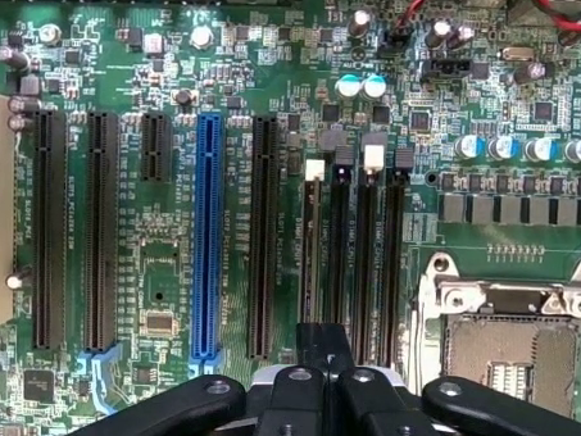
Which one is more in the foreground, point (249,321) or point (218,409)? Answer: Point (218,409)
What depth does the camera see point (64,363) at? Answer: 19.9 cm
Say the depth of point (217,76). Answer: 18.8 cm
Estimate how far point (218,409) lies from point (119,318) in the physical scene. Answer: 11.1 cm
